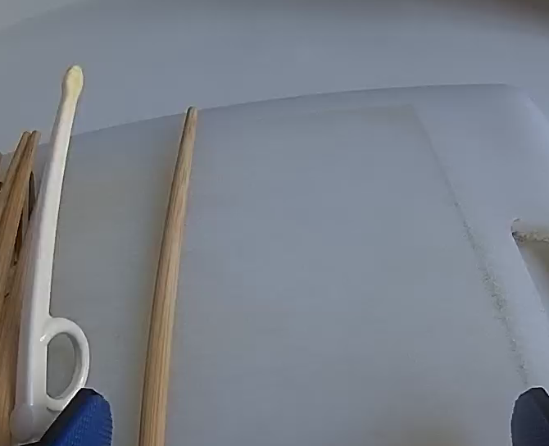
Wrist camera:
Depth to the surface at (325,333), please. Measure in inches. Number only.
5.6
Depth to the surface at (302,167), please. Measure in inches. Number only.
7.5
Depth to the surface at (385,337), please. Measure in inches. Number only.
5.4
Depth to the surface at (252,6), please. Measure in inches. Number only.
13.0
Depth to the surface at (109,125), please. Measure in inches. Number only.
9.7
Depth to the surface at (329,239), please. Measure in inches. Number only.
6.5
